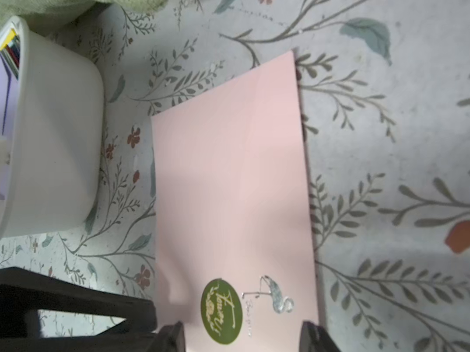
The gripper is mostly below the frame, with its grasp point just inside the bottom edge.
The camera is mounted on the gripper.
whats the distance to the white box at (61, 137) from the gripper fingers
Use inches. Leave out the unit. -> 7.5
